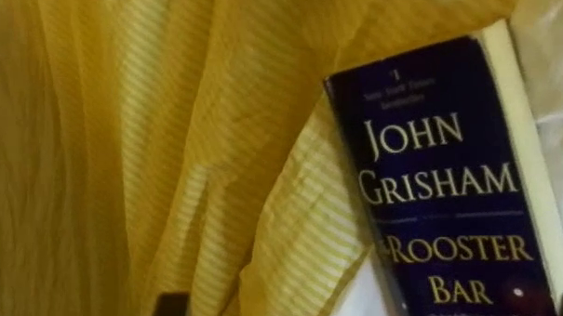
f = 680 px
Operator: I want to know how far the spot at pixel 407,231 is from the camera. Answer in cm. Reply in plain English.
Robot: Along the camera's viewing axis, the spot at pixel 407,231 is 36.8cm out.
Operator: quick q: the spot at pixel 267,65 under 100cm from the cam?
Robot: Yep
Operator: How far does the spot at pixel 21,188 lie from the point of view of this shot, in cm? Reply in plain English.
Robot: The spot at pixel 21,188 sits 98.1cm from the camera.
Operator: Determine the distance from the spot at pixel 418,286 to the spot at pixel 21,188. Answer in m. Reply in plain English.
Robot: The distance separating the spot at pixel 418,286 and the spot at pixel 21,188 is roughly 0.758m.
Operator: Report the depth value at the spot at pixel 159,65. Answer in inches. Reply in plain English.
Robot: Seen from the camera, the spot at pixel 159,65 lies at a depth of 23.3in.
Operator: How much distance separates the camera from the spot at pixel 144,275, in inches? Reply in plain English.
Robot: The range from the camera to the spot at pixel 144,275 is 23.9in.
